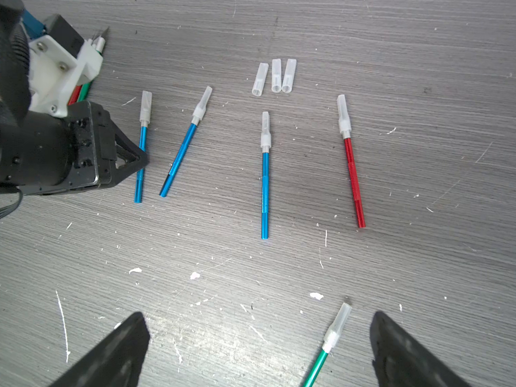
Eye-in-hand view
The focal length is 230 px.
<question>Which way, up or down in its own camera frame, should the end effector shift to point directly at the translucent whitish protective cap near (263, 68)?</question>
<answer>up</answer>
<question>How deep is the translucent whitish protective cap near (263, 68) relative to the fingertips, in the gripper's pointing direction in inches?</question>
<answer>10.6</answer>
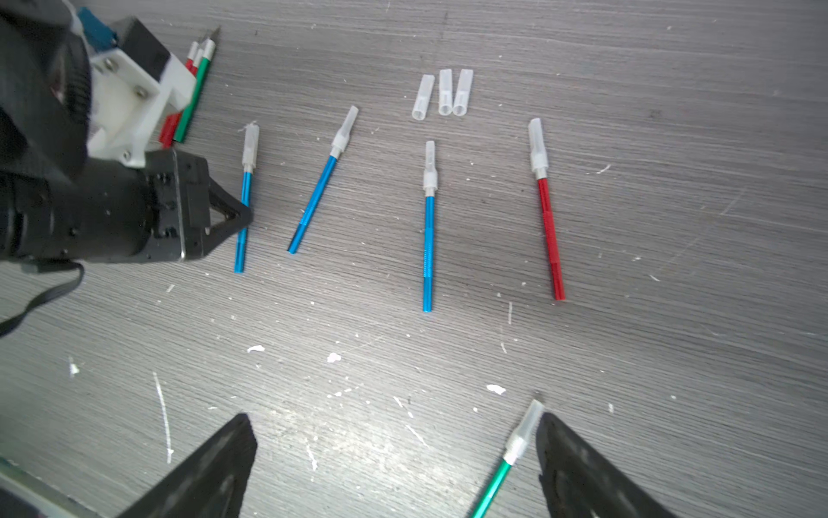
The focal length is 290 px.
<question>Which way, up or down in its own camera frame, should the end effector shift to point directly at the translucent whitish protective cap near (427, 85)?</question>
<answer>up</answer>
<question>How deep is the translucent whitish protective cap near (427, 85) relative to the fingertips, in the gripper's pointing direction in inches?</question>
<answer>10.1</answer>
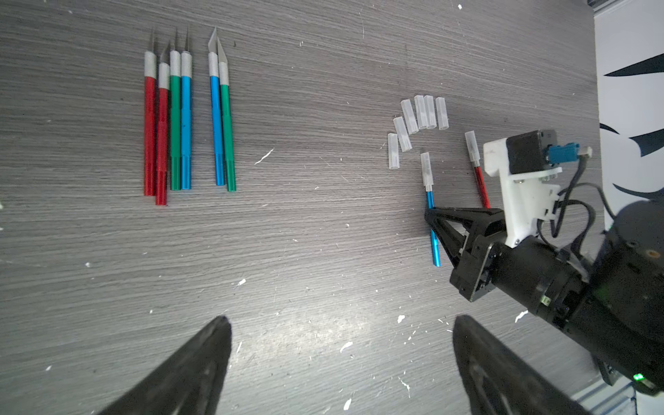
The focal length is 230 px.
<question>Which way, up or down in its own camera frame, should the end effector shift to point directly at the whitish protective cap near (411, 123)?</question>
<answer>up</answer>
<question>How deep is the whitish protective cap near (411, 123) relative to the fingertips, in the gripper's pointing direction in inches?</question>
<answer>9.6</answer>
